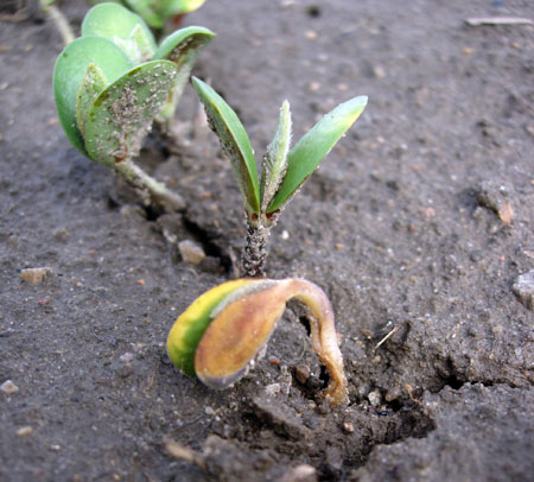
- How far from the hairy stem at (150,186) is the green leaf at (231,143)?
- 3.7 cm
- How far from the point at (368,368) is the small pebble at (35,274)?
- 5.2 cm
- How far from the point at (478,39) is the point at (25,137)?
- 10.1 cm
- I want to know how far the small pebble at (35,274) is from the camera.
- 13.3 cm
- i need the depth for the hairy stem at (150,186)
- 15.0 cm
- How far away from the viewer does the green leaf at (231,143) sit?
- 11.6 cm
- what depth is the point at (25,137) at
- 16.9 cm
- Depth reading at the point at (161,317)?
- 12.8 cm
